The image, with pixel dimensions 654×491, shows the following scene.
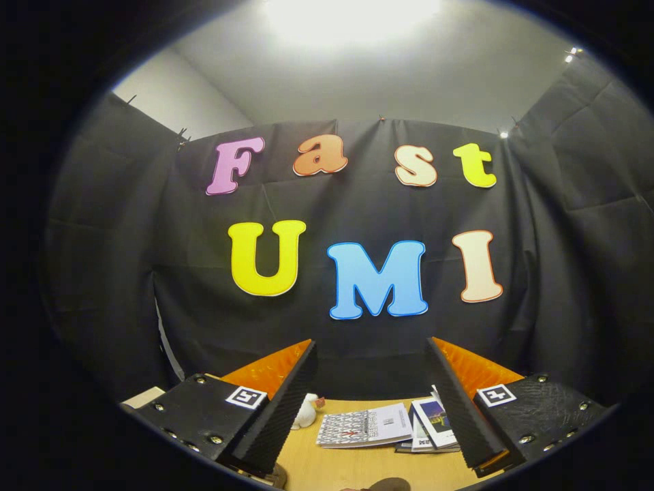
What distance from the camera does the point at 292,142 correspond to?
3.196 ft

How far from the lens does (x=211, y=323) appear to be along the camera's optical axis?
0.814 meters

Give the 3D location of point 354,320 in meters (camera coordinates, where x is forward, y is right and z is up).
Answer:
(0.724, 0.087, -0.293)

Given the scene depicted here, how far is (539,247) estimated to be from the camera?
560 millimetres

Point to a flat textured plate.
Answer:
(199, 412)

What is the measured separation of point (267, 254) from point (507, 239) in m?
0.961

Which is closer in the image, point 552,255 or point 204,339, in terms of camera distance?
point 552,255

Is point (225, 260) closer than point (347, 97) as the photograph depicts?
Yes

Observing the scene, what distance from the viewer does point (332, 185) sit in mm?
877

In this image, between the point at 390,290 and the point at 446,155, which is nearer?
the point at 390,290

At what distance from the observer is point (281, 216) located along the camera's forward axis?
875 millimetres

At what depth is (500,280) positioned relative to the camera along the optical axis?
25.42 inches

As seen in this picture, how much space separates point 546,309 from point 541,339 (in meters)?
0.130

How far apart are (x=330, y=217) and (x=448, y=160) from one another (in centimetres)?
61.8

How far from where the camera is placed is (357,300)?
74.1cm

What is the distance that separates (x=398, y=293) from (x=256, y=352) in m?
0.606

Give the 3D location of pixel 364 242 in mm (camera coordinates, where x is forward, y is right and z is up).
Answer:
(792, 132, 13)

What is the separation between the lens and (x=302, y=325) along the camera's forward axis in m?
0.752
